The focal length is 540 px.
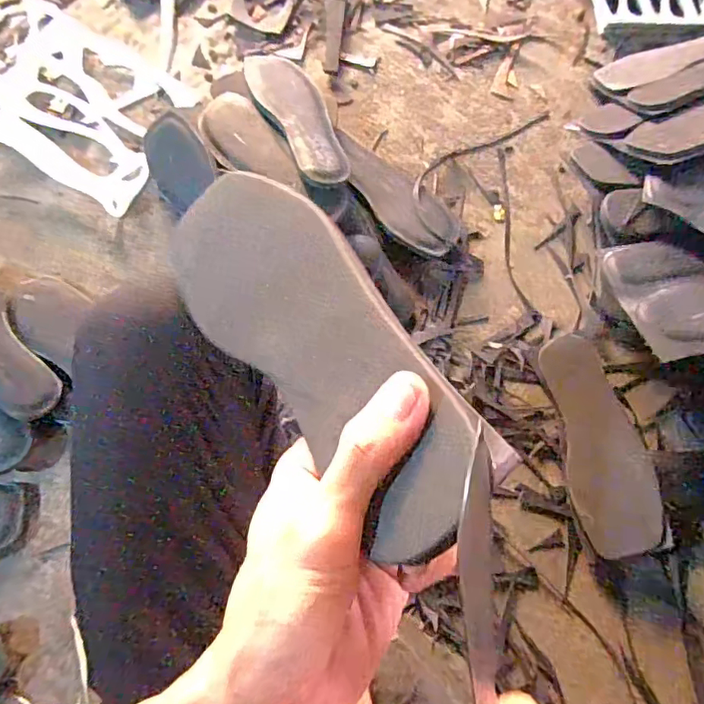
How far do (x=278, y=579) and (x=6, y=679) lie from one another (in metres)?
0.58

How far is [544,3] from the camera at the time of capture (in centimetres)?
84.4

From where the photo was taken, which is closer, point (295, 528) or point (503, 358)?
point (295, 528)

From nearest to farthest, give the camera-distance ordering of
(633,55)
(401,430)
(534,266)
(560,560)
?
(401,430), (560,560), (534,266), (633,55)

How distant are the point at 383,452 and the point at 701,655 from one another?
630 mm

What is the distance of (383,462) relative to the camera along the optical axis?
20.0cm

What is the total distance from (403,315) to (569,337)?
213 millimetres

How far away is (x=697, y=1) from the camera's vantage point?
0.82 m

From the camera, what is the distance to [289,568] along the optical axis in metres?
0.20

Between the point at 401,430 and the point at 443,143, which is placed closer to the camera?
the point at 401,430

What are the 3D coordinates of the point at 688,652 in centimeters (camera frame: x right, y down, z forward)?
(37.5, 33.5, 60.8)

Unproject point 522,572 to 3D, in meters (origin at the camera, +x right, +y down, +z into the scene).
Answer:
(0.196, 0.253, 0.626)

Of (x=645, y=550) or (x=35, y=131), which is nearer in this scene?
(x=645, y=550)

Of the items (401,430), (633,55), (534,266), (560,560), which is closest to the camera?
(401,430)

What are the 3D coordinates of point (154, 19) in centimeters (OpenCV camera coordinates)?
(-30.8, -51.9, 83.5)

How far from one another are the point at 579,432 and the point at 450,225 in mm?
308

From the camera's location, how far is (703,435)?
0.64 meters

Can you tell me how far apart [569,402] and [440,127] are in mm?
429

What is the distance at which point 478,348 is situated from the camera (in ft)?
2.27

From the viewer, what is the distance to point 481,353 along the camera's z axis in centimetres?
69.0

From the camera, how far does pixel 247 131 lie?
0.70m

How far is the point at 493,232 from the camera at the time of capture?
2.441ft

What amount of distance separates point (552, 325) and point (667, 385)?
0.15m
